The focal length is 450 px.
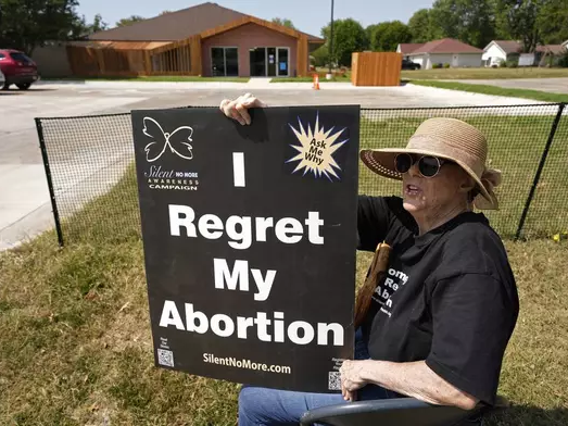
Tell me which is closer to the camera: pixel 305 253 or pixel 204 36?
pixel 305 253

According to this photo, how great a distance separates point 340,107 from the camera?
4.66 ft

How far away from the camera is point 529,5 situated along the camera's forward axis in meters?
72.6

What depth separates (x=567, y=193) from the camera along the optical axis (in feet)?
18.2

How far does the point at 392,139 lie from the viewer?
7407 millimetres

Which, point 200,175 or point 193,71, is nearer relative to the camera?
point 200,175

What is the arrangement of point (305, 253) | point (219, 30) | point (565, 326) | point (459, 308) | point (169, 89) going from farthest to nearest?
point (219, 30)
point (169, 89)
point (565, 326)
point (305, 253)
point (459, 308)

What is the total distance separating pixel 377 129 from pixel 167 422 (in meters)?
6.83

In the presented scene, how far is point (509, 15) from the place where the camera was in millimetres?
75450

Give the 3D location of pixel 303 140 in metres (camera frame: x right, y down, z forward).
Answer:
(0.06, -0.24, 1.49)

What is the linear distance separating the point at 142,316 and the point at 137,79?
30.1 metres

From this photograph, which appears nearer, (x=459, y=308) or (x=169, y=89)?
(x=459, y=308)

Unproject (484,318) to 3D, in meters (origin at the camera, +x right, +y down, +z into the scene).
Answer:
(0.56, 0.29, 1.27)

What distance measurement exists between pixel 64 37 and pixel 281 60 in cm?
1674

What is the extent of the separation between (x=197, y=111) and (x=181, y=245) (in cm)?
51

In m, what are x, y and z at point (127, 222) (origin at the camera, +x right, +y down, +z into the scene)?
(-1.61, 0.09, 4.62)

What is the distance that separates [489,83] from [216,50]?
63.3ft

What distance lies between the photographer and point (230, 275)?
1.71m

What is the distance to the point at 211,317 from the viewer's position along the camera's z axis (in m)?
1.78

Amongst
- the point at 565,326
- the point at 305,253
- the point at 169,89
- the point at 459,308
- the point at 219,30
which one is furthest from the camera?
the point at 219,30

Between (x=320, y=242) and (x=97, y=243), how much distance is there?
3192mm

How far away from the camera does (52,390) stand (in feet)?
8.32

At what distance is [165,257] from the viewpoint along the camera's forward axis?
1750 mm
